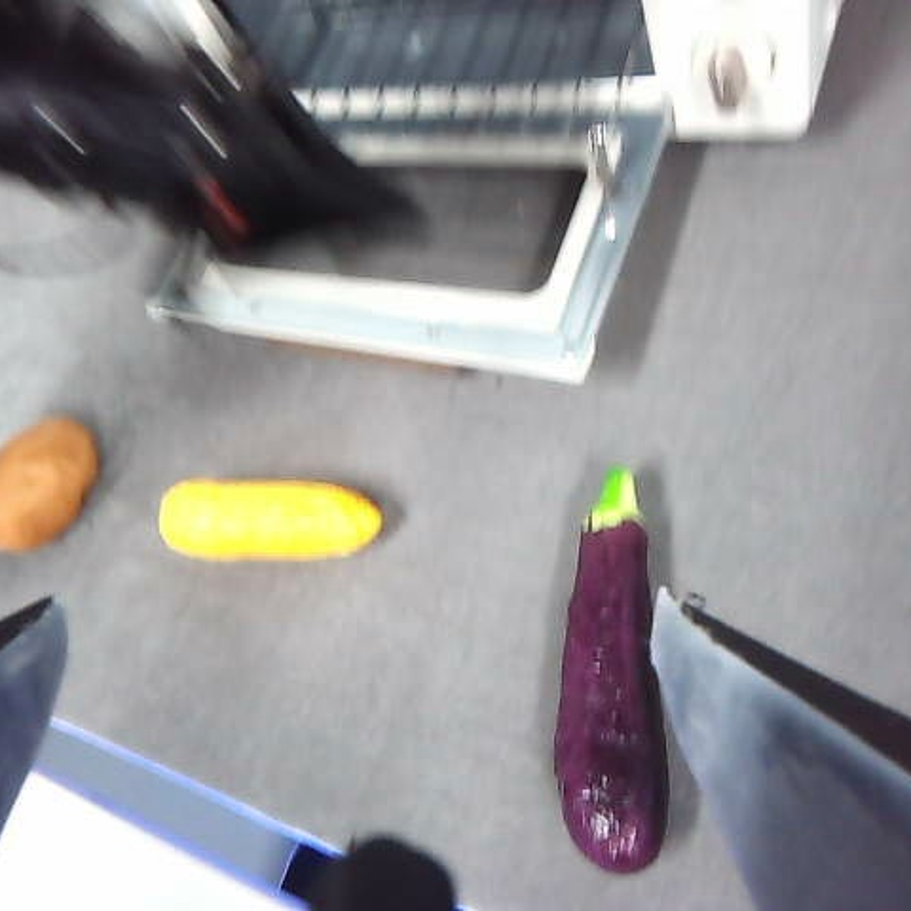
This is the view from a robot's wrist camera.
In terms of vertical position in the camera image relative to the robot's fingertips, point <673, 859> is further down.
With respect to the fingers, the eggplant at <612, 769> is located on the right.
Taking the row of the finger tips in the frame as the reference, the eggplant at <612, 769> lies below it.
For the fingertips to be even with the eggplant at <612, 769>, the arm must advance 15.8 centimetres.
